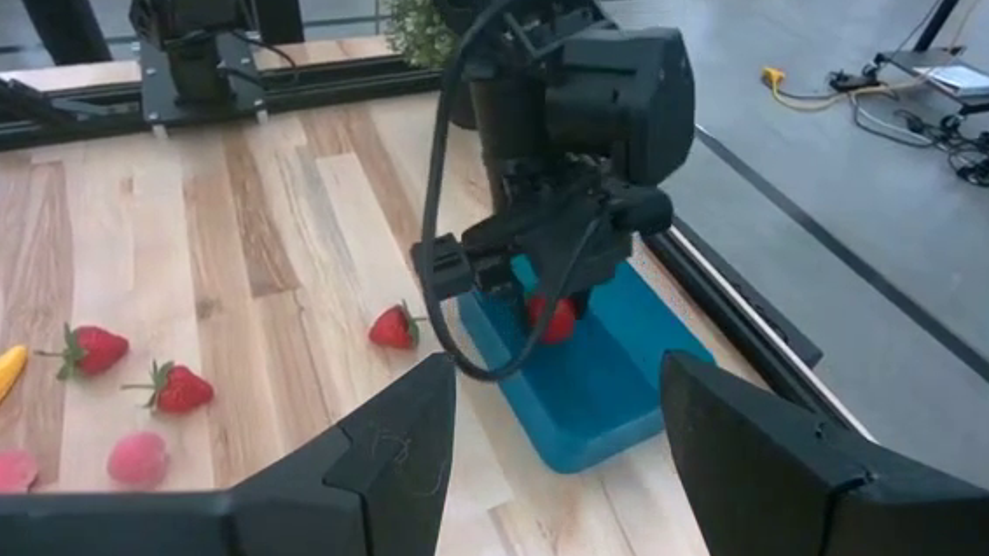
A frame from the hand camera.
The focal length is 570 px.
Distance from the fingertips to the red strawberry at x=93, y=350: 16 inches.
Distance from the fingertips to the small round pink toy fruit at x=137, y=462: 14 inches.
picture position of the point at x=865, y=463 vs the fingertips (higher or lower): Lower.
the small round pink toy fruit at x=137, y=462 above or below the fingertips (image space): Below.
